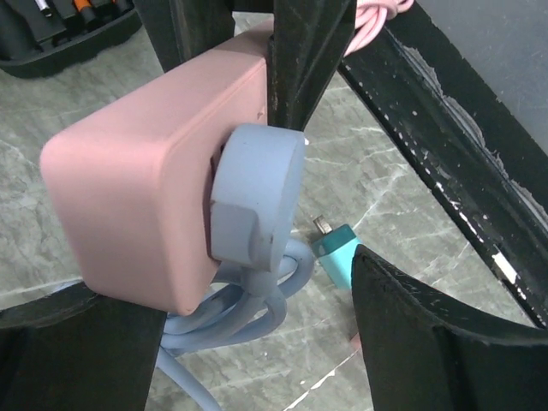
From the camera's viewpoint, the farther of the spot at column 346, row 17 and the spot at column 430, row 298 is the spot at column 346, row 17.
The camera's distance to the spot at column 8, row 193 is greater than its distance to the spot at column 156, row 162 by 23.3 centimetres.
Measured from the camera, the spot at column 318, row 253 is 30.1 centimetres away.
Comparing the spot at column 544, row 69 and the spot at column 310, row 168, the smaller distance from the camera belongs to the spot at column 310, row 168.
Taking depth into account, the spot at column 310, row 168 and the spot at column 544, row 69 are 28.4 centimetres apart.
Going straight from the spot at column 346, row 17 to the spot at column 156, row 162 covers 12.2 centimetres.
